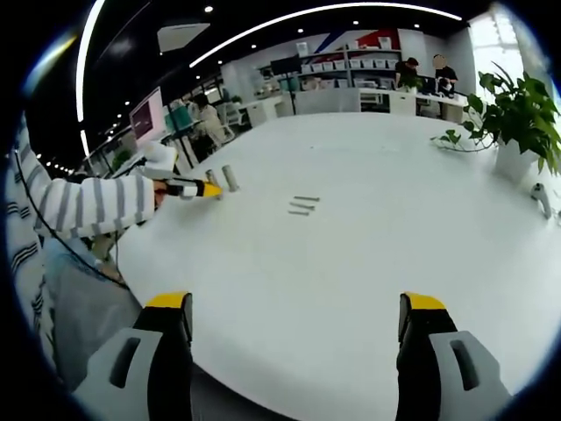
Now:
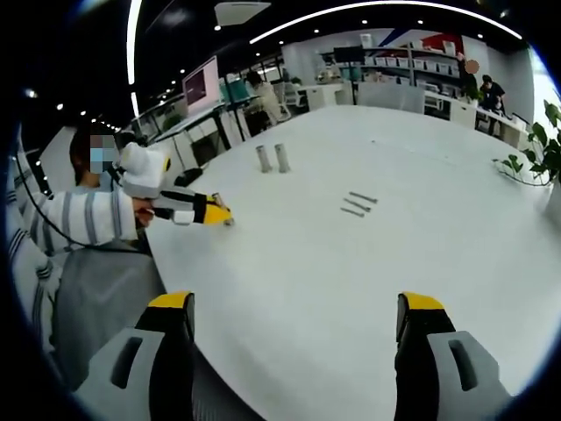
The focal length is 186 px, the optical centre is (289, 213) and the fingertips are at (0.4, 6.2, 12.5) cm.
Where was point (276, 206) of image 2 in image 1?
[230, 222]
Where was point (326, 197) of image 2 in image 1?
[274, 206]
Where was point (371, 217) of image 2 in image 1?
[315, 216]
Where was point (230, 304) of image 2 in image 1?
[207, 321]
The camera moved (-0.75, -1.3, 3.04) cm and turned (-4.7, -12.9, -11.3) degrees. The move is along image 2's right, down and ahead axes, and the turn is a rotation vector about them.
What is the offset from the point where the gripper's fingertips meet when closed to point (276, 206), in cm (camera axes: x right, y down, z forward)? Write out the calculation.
Same point in image 1: (230, 222)
Lens distortion: small
Without the rotation = (230, 222) rotated by (4.7, 12.9, 11.3) degrees = (274, 199)
Parallax in y = 199 − 206 = -7 px, too small to triangulate
Depth ≈ 32.6 cm
Right of the camera = (x − centre x) × depth / focal length = (276 − 289) × 32.6 / 186 = -2.3 cm
Down from the camera = (y − centre y) × depth / focal length = (206 − 213) × 32.6 / 186 = -1.2 cm
Offset = (right, down, depth) − fingertips = (-2.3, -1.2, 32.6) − (0.4, 6.2, 12.5) = (-2.7, -7.4, 20.1) cm
If I closed now, would that point be between the fingertips? no
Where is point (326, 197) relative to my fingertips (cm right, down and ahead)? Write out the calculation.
Same point in image 1: (274, 206)
Lens distortion: small
Without the rotation = (274, 206) rotated by (4.7, 12.9, 11.3) degrees = (319, 192)
Parallax in x = 319 − 326 = -7 px, too small to triangulate
Depth ≈ 31.5 cm
Right of the camera = (x − centre x) × depth / focal length = (326 − 289) × 31.5 / 186 = 6.3 cm
Down from the camera = (y − centre y) × depth / focal length = (197 − 213) × 31.5 / 186 = -2.7 cm
Offset = (right, down, depth) − fingertips = (6.3, -2.7, 31.5) − (0.4, 6.2, 12.5) = (5.9, -8.9, 19.0) cm
If I closed now, would that point be between the fingertips? no
